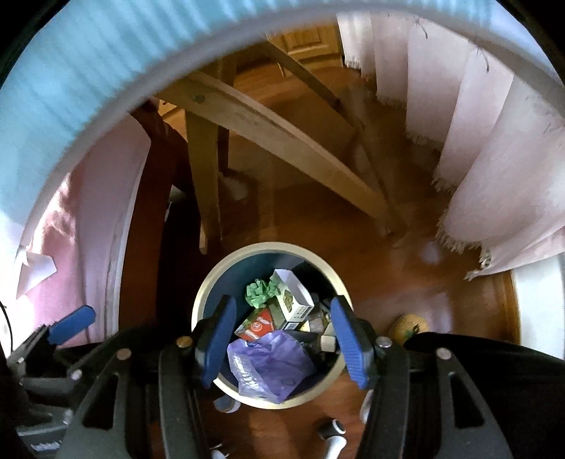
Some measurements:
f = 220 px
The distance from the camera to the spot at [358, 393] is 389 mm.
The distance between the lens and the spot at [147, 245] is 467 mm.
Between the spot at [418, 254] and the spot at [335, 224], the one lying at greater depth is the spot at [335, 224].
The distance from the camera to the spot at [431, 179] is 490 mm.
In camera coordinates, the spot at [272, 306] has a depth of 381 mm.
The straight-line distance between the spot at [147, 245] and the spot at [336, 307] is 515 mm.
The distance between the lens and the spot at [336, 307] is 108 mm.
